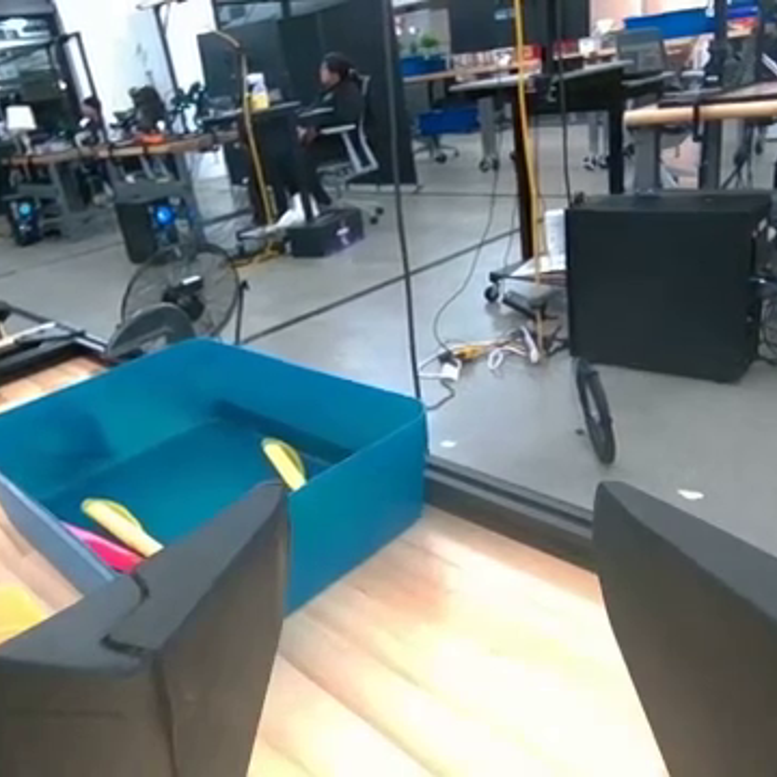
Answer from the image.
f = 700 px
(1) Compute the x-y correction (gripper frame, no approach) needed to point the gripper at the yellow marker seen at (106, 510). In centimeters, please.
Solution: 17.9 left, then 16.2 down
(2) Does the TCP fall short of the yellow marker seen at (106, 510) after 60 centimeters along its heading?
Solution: no
